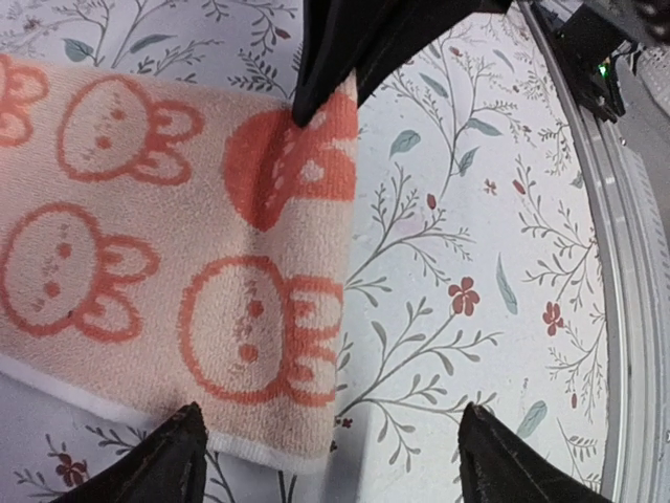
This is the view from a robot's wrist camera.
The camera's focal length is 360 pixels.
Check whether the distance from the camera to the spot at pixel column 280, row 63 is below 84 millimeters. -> no
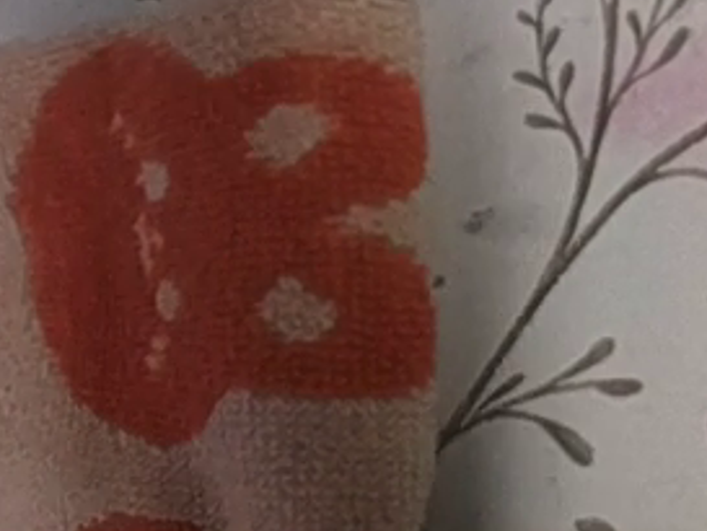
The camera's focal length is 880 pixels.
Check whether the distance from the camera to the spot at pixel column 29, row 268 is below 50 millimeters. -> no
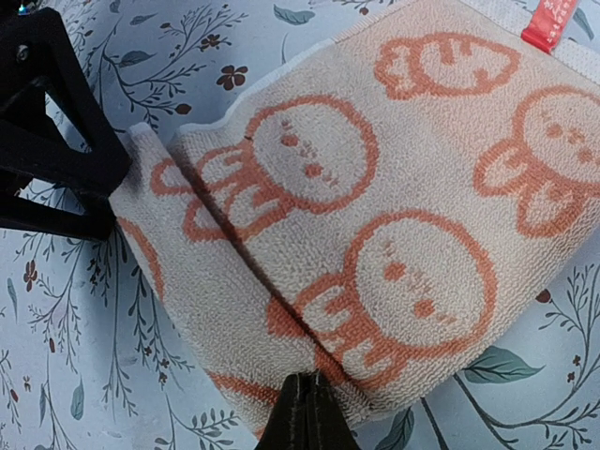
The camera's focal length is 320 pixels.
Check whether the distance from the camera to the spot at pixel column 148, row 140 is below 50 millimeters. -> no
